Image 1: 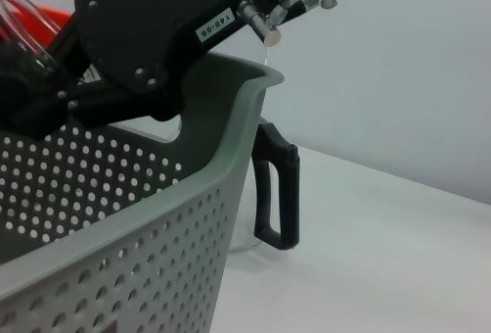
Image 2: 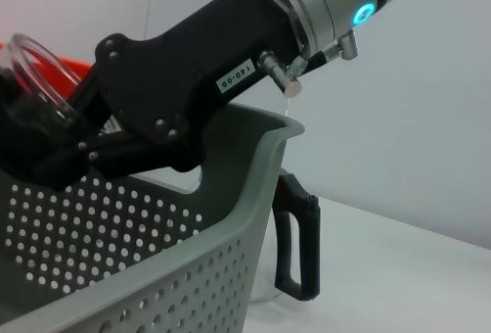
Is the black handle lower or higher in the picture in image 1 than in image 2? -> Higher
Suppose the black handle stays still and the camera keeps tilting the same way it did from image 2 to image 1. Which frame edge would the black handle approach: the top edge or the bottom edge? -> The top edge
